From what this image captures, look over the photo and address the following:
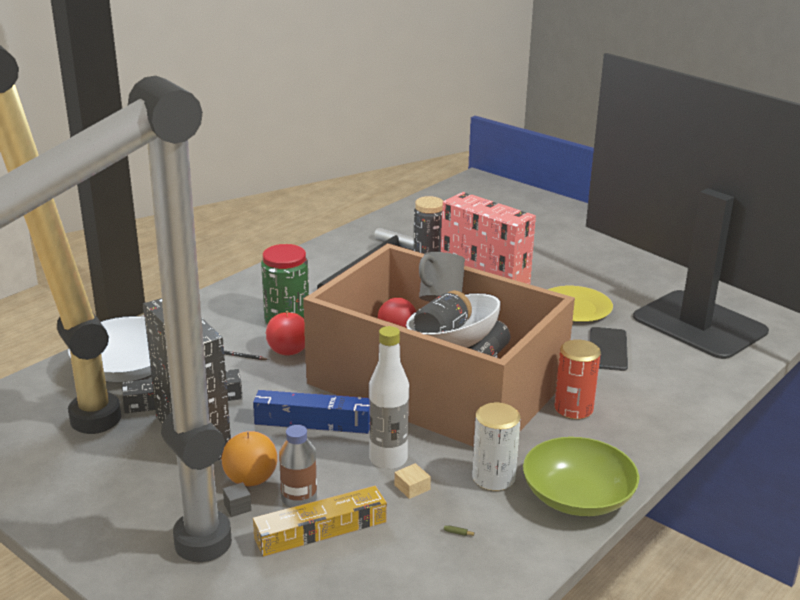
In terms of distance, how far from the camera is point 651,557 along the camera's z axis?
267.3 centimetres

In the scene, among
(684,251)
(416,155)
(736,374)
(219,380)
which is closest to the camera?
(219,380)

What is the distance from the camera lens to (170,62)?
4258mm

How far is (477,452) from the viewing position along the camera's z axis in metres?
1.58

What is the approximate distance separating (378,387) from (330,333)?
22.1 centimetres

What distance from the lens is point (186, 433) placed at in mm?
1359

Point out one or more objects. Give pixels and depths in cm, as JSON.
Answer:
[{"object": "box", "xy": [489, 236], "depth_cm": 201.7}, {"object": "block", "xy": [412, 481], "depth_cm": 157.3}]

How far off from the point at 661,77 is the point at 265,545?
1.11 m

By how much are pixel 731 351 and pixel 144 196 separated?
10.070ft

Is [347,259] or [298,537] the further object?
[347,259]

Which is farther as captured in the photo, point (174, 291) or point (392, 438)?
point (392, 438)

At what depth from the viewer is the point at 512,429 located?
154.3 centimetres

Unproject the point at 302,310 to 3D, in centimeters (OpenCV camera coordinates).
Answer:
(-18.6, 2.0, 200.4)

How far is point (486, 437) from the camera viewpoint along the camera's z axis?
1.55m

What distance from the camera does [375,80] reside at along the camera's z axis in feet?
15.72

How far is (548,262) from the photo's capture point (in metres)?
2.28

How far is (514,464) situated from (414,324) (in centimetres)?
29.7

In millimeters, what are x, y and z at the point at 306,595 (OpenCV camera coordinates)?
(-124, 393, 1398)
